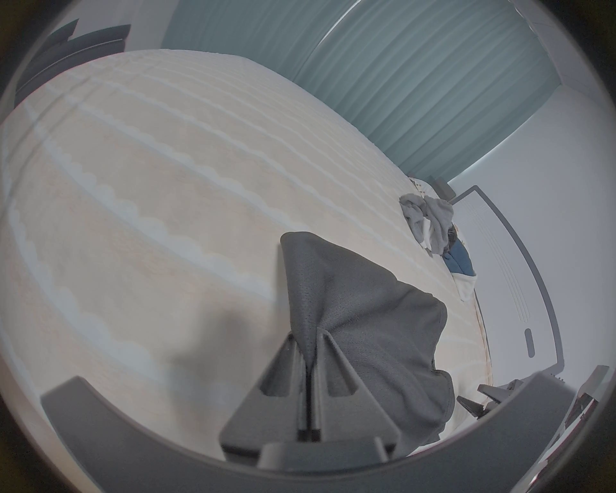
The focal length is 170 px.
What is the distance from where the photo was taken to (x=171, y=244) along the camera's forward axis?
96mm

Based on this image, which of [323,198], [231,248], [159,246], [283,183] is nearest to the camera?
[159,246]

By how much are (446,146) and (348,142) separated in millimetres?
1326

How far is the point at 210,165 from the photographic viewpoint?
0.479 feet

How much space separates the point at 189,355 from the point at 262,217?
0.12 metres

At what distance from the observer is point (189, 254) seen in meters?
0.10

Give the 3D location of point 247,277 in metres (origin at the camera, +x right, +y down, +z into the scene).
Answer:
(-0.044, 0.023, 0.118)

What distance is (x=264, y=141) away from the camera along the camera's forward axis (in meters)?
0.22

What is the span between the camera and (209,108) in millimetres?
188

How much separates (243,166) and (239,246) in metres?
0.10

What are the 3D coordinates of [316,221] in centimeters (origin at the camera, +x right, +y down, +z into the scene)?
(1.2, -3.0, 19.7)

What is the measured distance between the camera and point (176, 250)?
9.6 centimetres

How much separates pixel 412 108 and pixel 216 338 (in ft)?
5.57

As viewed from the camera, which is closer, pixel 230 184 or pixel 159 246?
pixel 159 246

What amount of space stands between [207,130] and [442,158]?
1.84 meters

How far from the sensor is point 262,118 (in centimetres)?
25.6

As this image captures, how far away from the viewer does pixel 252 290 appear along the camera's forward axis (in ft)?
0.38

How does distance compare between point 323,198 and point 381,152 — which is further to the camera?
point 381,152

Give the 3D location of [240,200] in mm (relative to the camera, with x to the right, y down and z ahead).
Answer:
(-63, -44, 149)

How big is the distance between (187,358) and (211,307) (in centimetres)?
3.5

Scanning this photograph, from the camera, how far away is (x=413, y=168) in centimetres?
134.0

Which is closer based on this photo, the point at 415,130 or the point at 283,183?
the point at 283,183

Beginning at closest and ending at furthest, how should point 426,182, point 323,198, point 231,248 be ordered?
point 231,248 → point 323,198 → point 426,182
